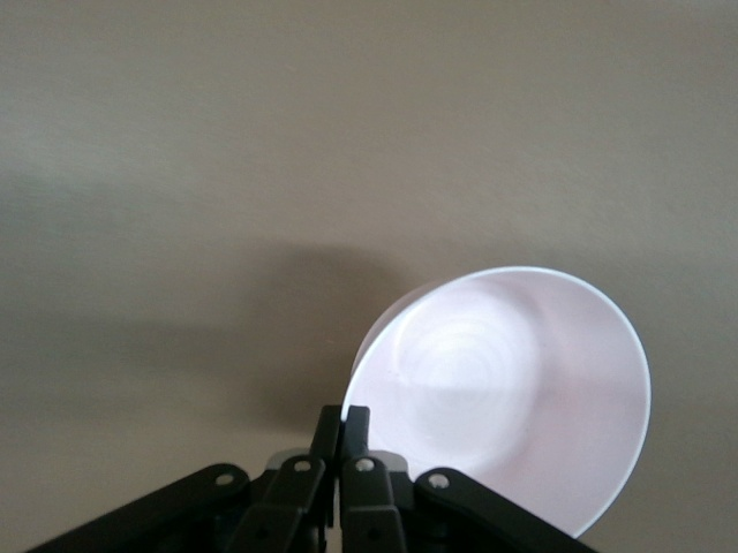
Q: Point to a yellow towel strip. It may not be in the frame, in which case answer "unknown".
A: unknown
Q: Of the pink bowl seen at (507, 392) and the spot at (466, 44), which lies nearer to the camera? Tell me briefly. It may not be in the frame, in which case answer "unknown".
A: Closer: the pink bowl seen at (507, 392)
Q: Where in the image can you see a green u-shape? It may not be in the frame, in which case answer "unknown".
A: unknown
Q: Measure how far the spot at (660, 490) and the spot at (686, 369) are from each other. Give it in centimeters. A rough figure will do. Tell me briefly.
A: I'd say 9 cm.
